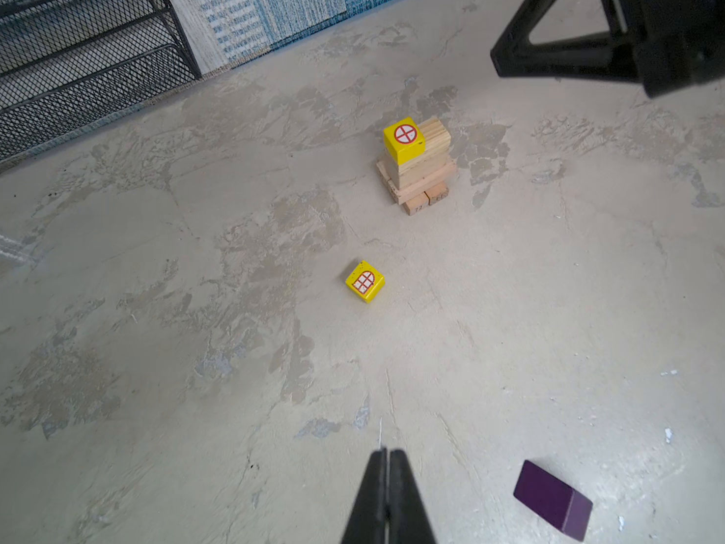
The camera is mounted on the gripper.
<question>In pixel coordinates, is x of the yellow cube at pixel (403, 136) minus x of the purple block at pixel (543, 492) positive or negative?</question>
<answer>negative</answer>
<question>When the yellow cube at pixel (403, 136) and the purple block at pixel (543, 492) are slid together sideways, which edge of the yellow cube at pixel (403, 136) makes contact, right or left?</question>
<answer>right</answer>
